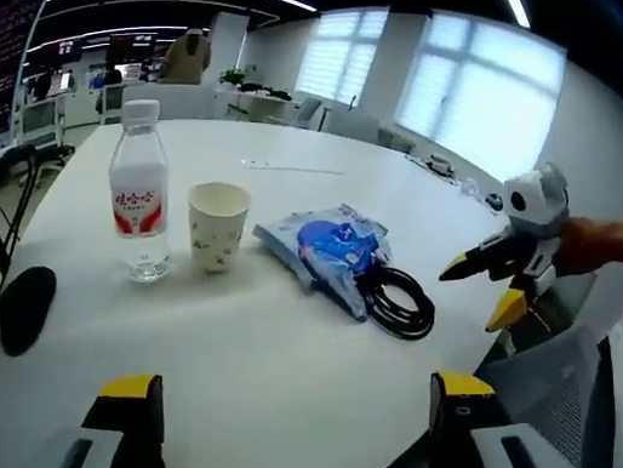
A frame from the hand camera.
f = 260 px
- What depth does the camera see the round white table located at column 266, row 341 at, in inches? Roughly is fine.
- Somewhere near 9 in.
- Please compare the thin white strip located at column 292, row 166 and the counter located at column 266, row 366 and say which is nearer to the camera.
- The closer one is the counter.
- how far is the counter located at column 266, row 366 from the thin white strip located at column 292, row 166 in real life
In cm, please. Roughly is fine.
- They're about 53 cm apart.
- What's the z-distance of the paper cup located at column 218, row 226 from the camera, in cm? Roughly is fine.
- Close to 22 cm.
